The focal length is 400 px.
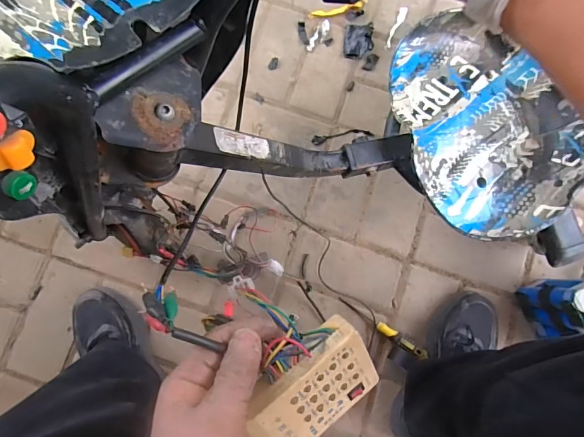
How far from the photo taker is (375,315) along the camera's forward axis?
679 millimetres

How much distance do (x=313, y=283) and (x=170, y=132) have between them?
0.45 meters

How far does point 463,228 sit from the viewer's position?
538 mm

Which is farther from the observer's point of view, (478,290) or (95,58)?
(478,290)

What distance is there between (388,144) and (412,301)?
0.29 m

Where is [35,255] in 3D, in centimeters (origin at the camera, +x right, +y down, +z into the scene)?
(-44.4, 6.4, 67.8)

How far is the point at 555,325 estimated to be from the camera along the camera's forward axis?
629mm

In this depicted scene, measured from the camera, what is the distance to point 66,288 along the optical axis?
0.67m

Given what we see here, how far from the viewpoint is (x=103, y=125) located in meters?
0.27

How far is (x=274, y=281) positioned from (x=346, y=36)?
1.563 feet

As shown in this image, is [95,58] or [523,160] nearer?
[95,58]

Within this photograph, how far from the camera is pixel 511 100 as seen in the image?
23.45 inches

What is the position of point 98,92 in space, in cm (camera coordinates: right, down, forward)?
(-11.4, -7.4, 23.1)

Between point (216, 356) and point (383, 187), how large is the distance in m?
0.53

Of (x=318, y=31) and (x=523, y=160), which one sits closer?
(x=523, y=160)

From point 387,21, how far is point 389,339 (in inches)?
23.15

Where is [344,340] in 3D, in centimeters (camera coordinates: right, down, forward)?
(3.7, 8.8, 28.5)

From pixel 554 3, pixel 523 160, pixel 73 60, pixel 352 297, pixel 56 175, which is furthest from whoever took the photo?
pixel 352 297

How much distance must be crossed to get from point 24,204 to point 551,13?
1.265 ft

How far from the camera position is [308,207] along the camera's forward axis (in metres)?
0.71

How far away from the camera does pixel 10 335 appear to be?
655mm

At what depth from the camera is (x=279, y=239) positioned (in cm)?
69.9

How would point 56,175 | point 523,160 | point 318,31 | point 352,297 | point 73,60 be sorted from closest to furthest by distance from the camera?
point 73,60 → point 56,175 → point 523,160 → point 352,297 → point 318,31
